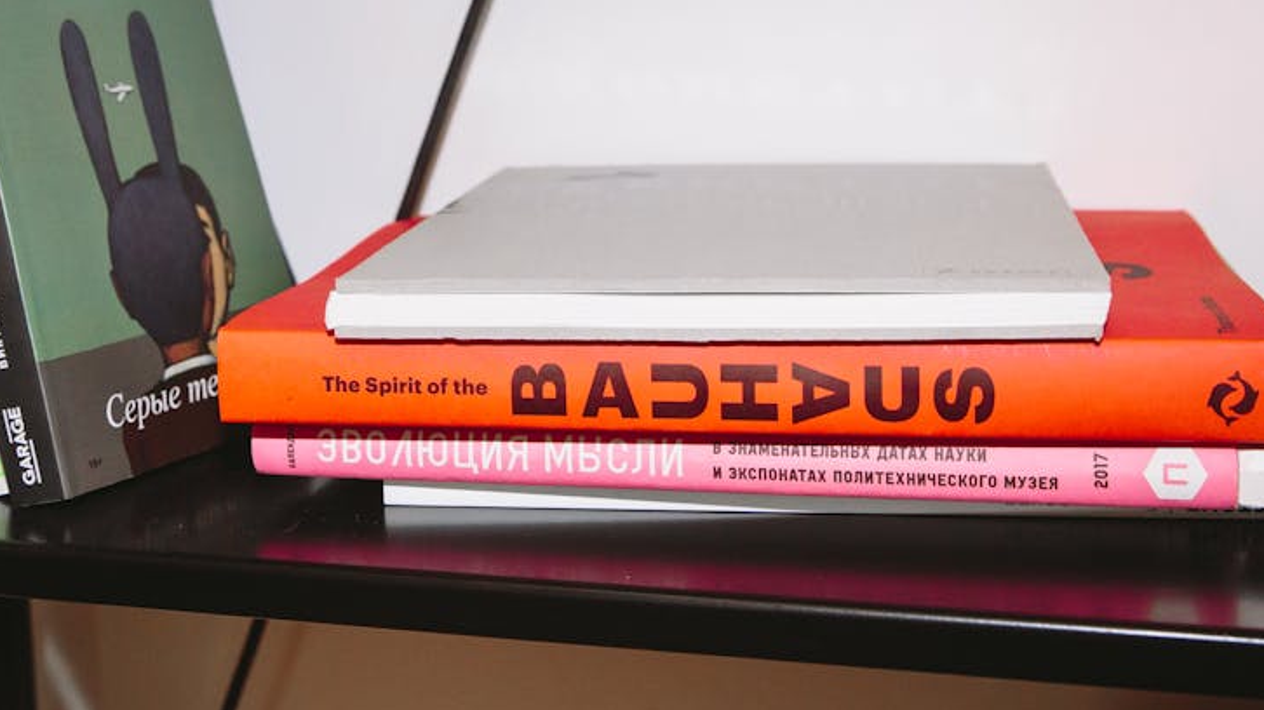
[request] Let me know the depth of the thin white booklet. (Unit: cm) Roughly is fine. Just the number.
[reply] 64
[request] What depth would a depth sensor at the camera report for the pink book at [765, 463] (cm)? Roughly is fine. Just the number.
[reply] 64
[request] Now find how far the pink book at [765, 463] is from the thin white booklet at [735, 256]. (Unit: cm) Roughly is fine. Just the number.
[reply] 6
[request] Tell me how far into the scene the orange book at [815, 390] sits, measured from the camera. (Unit: cm) Roughly is fine. Just the number.
[reply] 61
[request] does the surface at [382, 489] exceed 50 cm in distance from the camera
[reply] Yep
[request] Okay, the surface at [1015, 294] versus the green book with rabbit cover at [80, 173]: which one's closer to the camera?
[reply] surface at [1015, 294]
[request] In this picture, how far from the camera is the surface at [1022, 70] (cm)? Roughly is fine. Just the number.
[reply] 79
[request] Find the depth of the surface at [498, 458]. (Unit: cm) Roughly is fine. Just the number.
[reply] 65
